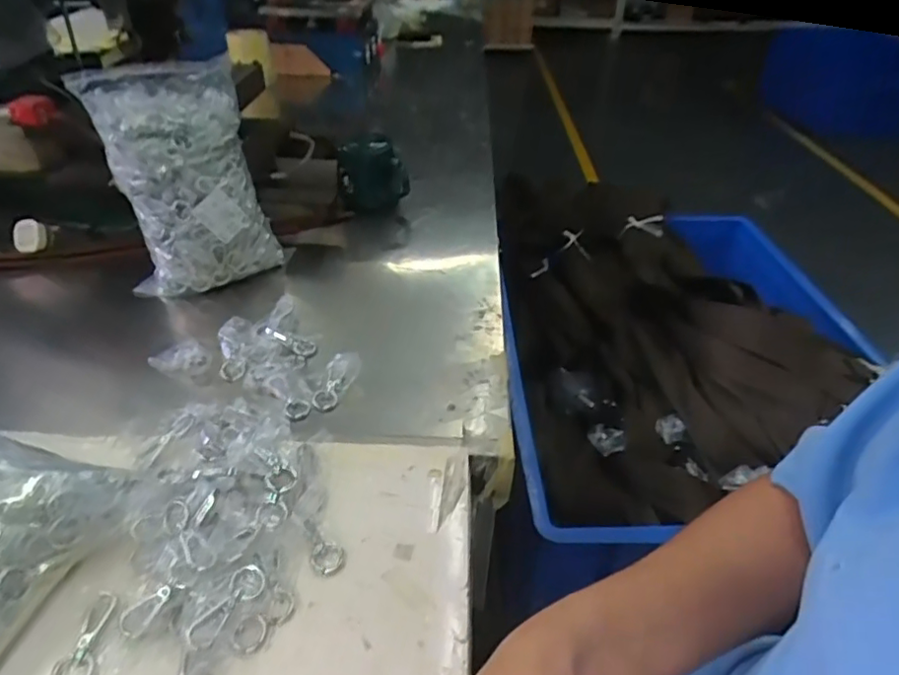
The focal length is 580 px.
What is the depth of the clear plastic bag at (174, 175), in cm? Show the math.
Edge pixels: (142, 63), (205, 292)
Actual size ≈ 26.3 cm
Size in pixels = √((205 − 142)² + (292 − 63)²) = 238 px
Distance = focal length × actual size ÷ size in pixels = 580 × 26.3 ÷ 238 = 64.1 cm
